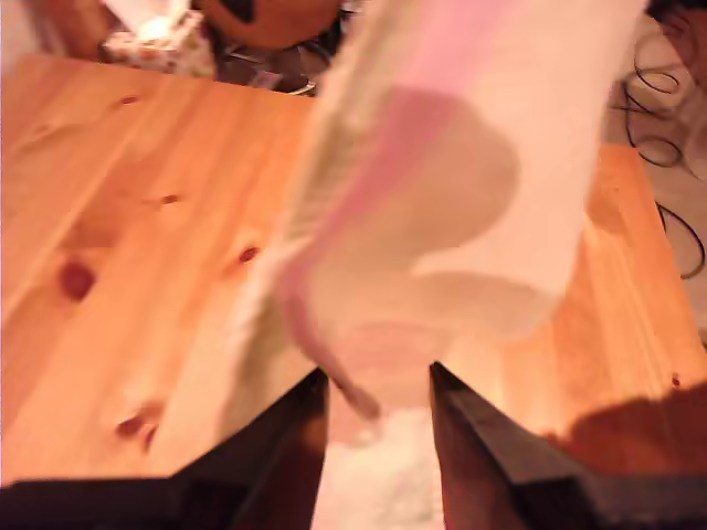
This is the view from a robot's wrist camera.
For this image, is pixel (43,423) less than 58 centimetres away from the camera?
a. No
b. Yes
b
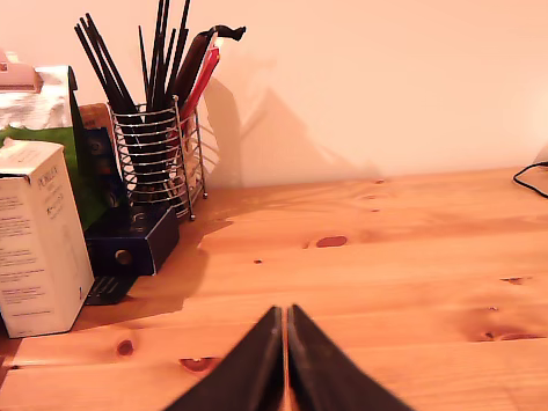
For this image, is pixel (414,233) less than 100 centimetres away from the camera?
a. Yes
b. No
a
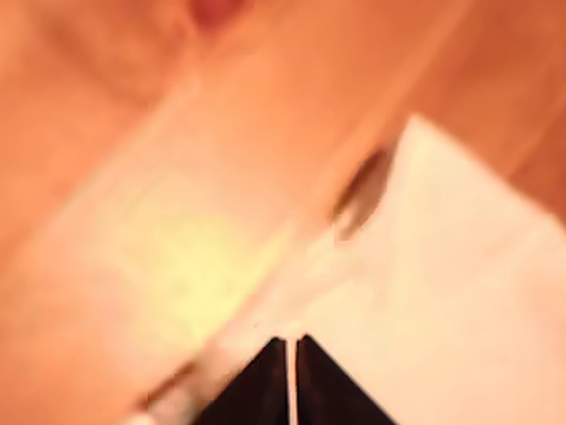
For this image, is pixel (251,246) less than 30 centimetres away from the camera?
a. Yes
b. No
a
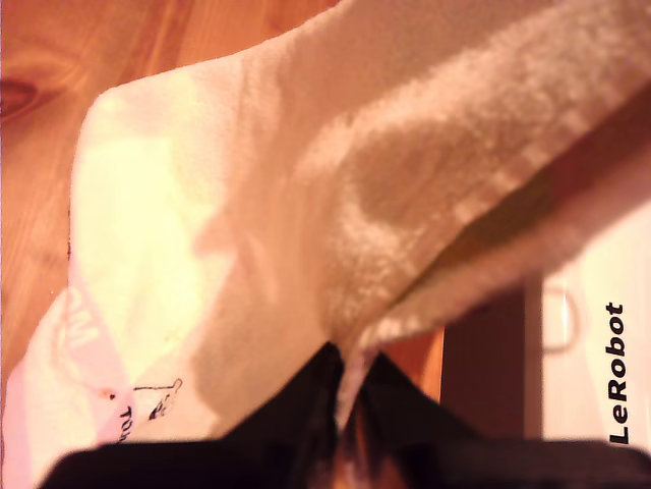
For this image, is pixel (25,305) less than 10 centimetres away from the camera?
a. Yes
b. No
b
